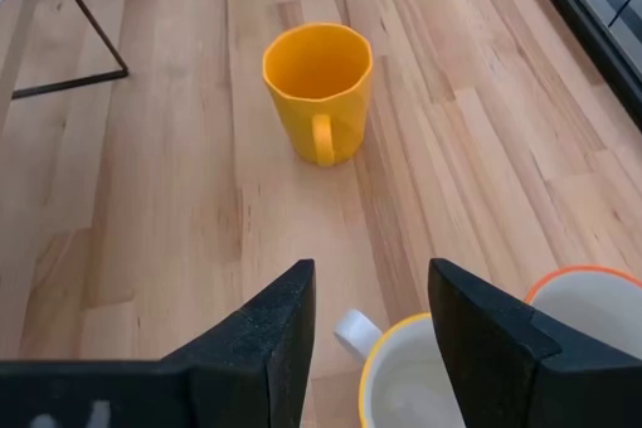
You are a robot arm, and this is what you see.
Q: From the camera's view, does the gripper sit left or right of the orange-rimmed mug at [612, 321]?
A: left
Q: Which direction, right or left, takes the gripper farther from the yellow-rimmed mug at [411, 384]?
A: left
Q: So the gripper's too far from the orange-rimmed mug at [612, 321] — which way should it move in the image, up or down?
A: down
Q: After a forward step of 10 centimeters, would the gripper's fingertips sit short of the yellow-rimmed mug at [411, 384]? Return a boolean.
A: true
